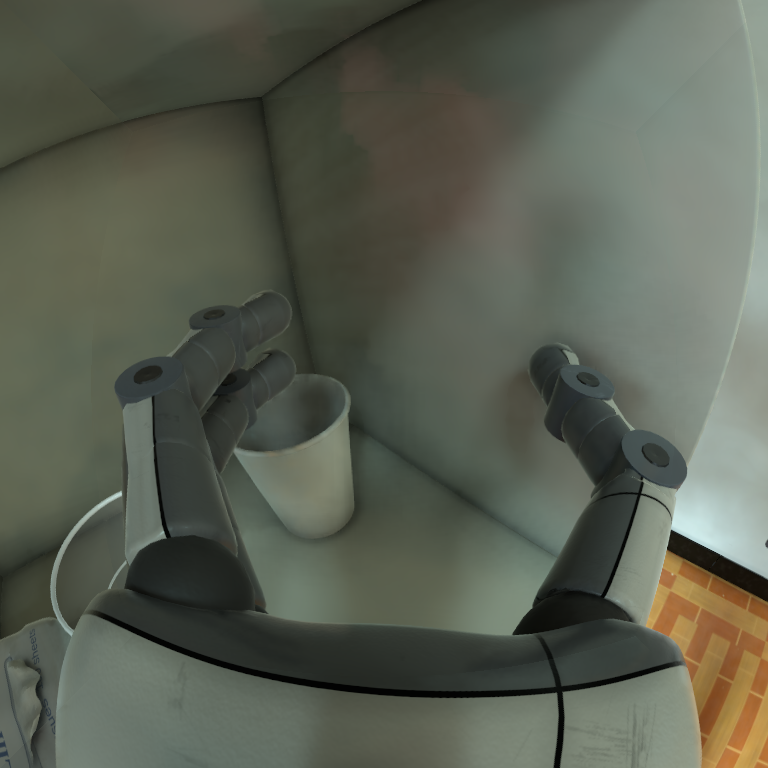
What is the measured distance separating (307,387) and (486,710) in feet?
0.728

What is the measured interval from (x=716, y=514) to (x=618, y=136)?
172.7cm

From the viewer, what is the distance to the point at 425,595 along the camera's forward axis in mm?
182

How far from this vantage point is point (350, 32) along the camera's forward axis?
0.128 meters

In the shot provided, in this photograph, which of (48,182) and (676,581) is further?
(676,581)

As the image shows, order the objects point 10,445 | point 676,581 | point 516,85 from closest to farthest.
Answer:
point 516,85, point 10,445, point 676,581

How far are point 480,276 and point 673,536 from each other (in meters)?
1.824

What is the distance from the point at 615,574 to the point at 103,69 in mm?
234

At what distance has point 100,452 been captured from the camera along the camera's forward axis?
0.750ft

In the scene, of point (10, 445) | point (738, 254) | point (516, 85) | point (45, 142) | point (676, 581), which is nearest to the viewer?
point (738, 254)

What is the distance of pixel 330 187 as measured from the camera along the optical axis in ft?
0.677

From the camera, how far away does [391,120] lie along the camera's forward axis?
0.484 feet

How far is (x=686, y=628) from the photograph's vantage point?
3.060 feet

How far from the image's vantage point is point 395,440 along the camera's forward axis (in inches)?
10.99

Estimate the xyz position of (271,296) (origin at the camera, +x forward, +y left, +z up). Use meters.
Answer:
(0.115, 0.037, 0.028)

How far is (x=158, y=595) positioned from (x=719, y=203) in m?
0.151

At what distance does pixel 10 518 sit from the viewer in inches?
7.03

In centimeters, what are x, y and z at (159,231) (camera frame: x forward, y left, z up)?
(21.2, 15.6, 10.6)

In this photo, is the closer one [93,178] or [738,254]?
[738,254]

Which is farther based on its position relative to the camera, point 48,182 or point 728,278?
point 48,182

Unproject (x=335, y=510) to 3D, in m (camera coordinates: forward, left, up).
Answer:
(0.216, 0.029, -0.077)

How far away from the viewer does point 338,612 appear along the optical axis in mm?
178

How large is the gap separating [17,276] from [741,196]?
13.92 inches
